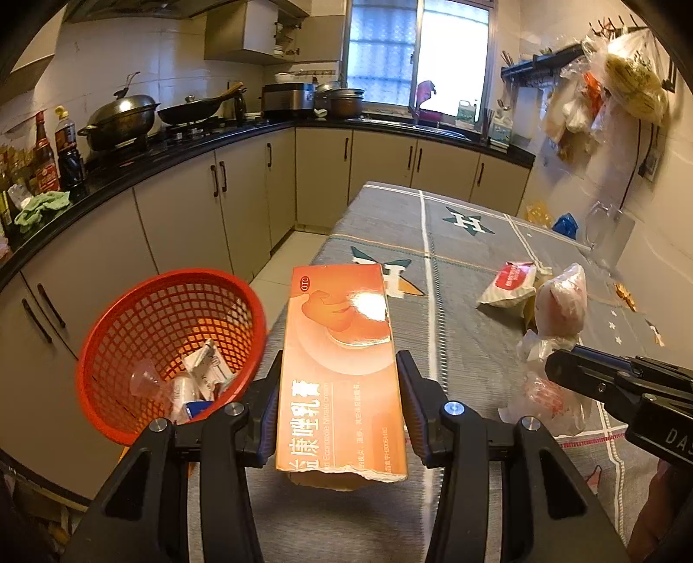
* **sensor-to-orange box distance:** 10 cm
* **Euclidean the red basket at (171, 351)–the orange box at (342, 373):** 30 cm
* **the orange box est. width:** 4 cm
